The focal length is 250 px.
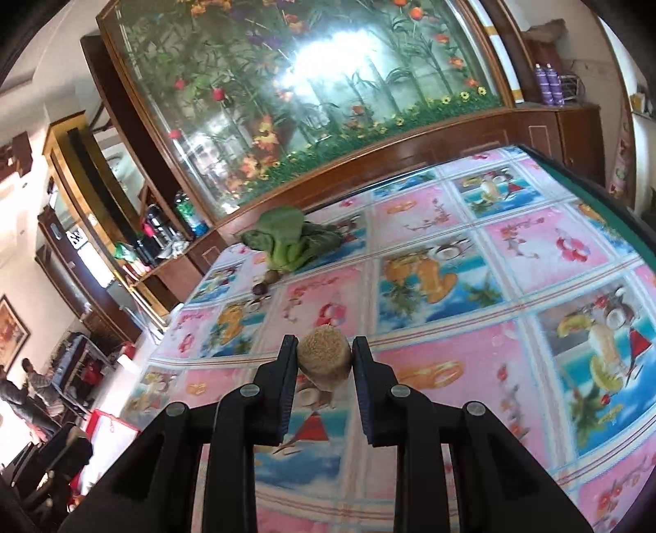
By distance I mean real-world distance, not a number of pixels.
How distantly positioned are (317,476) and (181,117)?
157.0 cm

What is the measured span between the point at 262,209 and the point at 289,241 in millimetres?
959

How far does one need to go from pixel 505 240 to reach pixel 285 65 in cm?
119.4

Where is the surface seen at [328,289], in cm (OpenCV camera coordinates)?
(0.4, 1.4, 31.3)

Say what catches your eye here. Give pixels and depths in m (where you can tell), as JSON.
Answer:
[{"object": "similar fuzzy tan fruit", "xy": [325, 361], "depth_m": 0.103}, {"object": "flower-painted glass panel", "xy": [306, 103]}, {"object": "green leafy vegetable", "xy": [288, 242], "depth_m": 0.367}, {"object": "cloth", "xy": [431, 255], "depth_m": 0.269}]

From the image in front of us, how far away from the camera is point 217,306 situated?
0.43 metres

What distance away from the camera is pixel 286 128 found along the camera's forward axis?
1056mm

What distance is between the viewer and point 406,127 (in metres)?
0.95

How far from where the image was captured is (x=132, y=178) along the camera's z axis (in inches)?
138.38

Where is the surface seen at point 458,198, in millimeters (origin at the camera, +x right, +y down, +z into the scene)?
(199, -118, 326)

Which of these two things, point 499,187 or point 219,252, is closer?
point 499,187

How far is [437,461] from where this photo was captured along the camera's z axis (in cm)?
4.6

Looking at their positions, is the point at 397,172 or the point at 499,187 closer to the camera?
the point at 499,187

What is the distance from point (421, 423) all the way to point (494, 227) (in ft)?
0.90

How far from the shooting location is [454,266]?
0.24m

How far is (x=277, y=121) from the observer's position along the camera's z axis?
103.2 centimetres

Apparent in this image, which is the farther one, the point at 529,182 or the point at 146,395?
the point at 146,395

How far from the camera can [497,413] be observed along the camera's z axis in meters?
0.12
